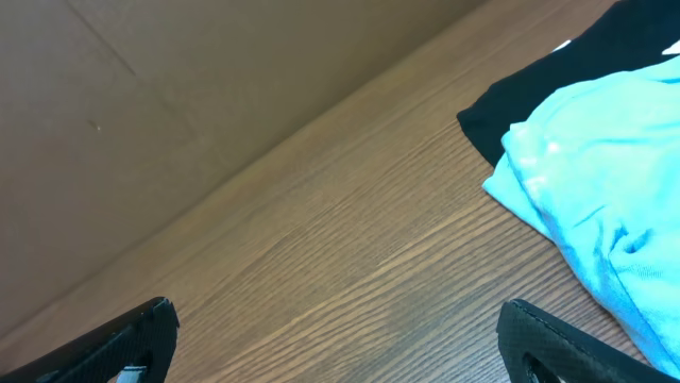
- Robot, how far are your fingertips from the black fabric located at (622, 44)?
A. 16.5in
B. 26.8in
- A
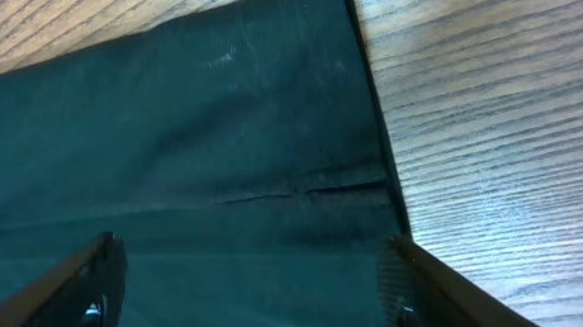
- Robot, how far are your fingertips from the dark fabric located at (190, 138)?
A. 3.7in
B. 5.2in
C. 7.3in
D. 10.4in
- B
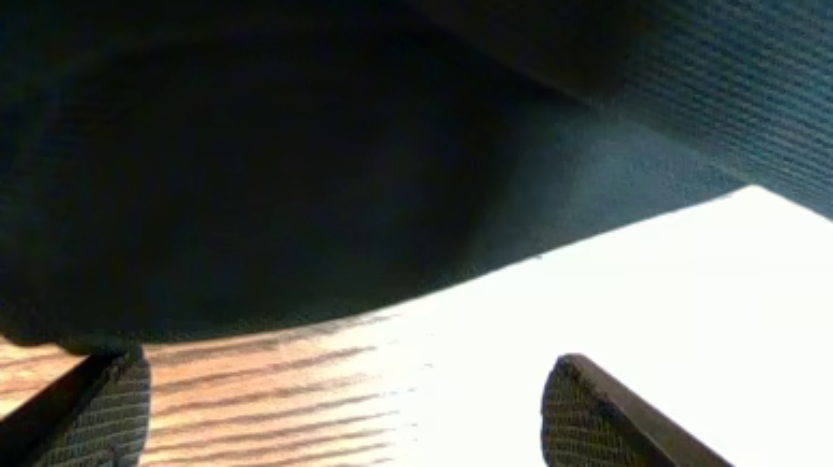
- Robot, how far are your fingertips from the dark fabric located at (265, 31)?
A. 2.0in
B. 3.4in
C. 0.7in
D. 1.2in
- A
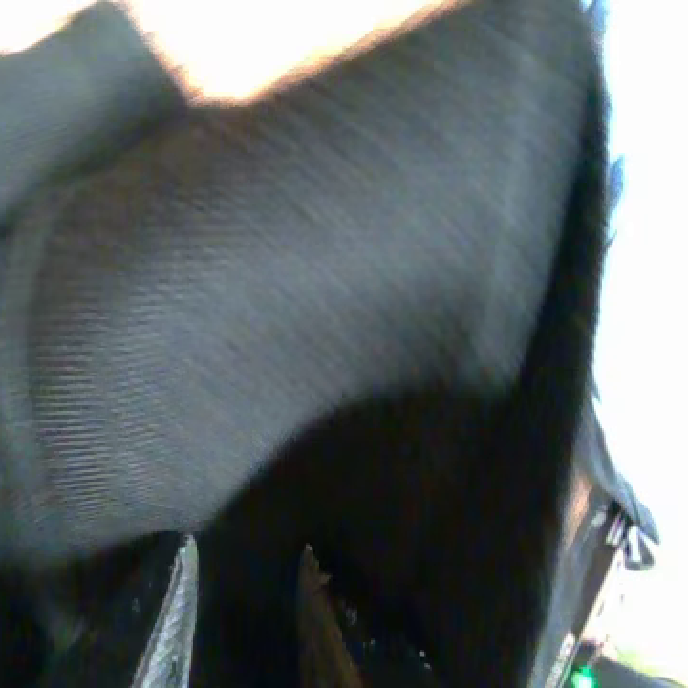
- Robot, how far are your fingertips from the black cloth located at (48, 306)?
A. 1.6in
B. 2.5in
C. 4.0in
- B
